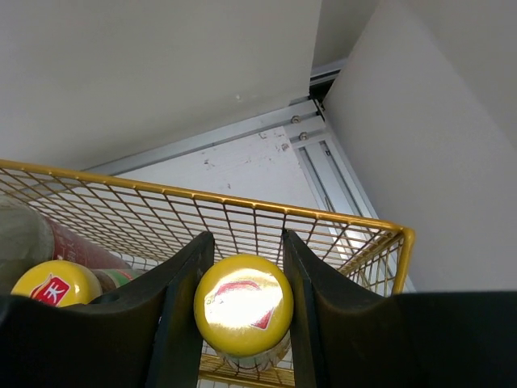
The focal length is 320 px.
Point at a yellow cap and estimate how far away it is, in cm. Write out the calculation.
Position in the image: (243, 299)
Endpoints: (227, 257), (259, 353)
Apparent span = √((259 - 227)² + (353 - 257)²) = 101 px
Physical span ≈ 3.1 cm
Distance = focal length · physical span / apparent span = 320 · 3.1 / 101 = 9.8 cm
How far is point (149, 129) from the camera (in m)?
0.405
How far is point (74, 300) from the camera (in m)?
0.125
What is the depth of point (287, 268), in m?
0.118
